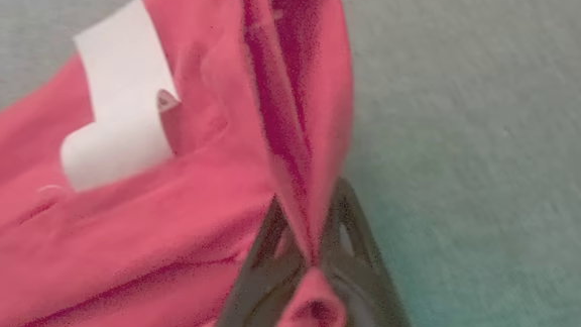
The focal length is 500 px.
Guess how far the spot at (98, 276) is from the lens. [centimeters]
12.6 centimeters
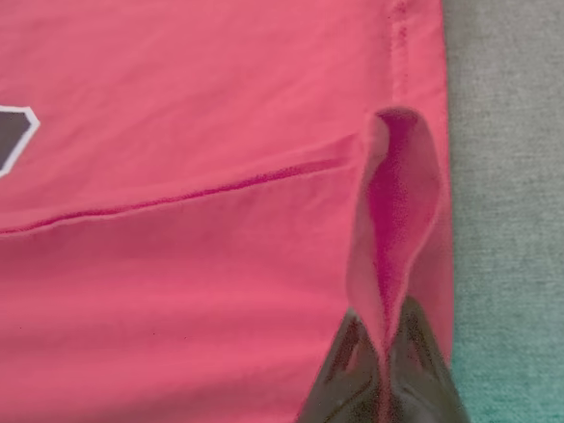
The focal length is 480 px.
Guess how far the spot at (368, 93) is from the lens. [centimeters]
14.7 centimeters
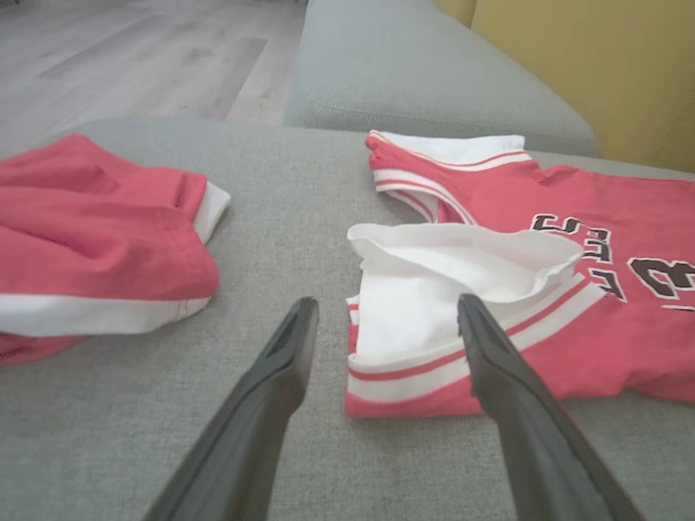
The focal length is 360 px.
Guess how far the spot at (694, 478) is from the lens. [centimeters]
14.1 centimeters
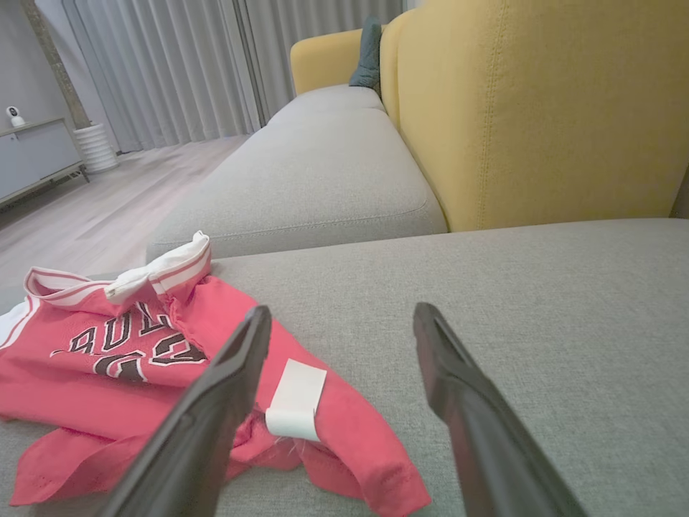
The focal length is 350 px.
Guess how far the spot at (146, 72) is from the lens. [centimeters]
344.3 centimeters
